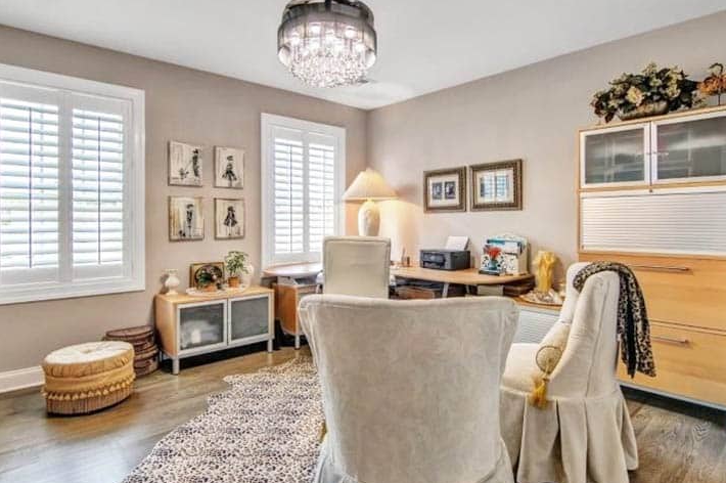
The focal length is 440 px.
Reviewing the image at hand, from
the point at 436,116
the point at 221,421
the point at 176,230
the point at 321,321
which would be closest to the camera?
the point at 321,321

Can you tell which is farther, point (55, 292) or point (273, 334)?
point (273, 334)

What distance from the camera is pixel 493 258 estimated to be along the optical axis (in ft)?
12.2

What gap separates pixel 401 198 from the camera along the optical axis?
490 centimetres

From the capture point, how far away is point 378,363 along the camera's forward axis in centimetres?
129

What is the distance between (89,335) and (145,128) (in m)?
1.69

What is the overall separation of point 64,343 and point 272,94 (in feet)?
9.22

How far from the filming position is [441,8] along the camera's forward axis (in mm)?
2727

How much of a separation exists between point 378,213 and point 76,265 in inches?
105

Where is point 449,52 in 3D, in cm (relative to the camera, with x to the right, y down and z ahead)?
(68, -149, 346)

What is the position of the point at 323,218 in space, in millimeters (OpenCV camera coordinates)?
(-434, -256, 4853)

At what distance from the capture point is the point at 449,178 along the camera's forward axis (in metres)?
4.40

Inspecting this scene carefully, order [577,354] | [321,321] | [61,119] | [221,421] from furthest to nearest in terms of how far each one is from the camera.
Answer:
[61,119]
[221,421]
[577,354]
[321,321]

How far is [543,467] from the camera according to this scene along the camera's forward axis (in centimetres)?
203

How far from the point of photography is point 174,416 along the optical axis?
8.92ft

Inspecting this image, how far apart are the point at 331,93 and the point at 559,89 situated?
218cm

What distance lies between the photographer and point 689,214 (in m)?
2.63

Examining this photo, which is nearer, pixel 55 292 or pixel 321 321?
pixel 321 321

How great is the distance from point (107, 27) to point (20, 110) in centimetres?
85

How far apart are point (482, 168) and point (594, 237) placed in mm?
1365

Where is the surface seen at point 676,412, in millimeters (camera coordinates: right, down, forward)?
(1958, 1068, 2814)

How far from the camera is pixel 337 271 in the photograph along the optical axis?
3361mm

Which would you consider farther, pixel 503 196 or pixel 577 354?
pixel 503 196
